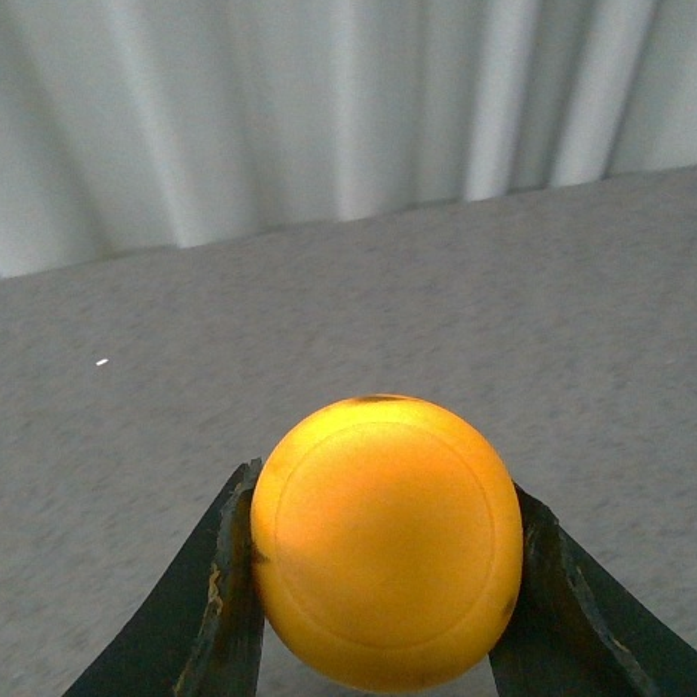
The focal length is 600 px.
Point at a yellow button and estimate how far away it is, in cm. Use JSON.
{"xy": [388, 526], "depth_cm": 7.8}
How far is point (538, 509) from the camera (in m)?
0.083
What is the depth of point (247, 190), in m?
0.507
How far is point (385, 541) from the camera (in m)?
0.078
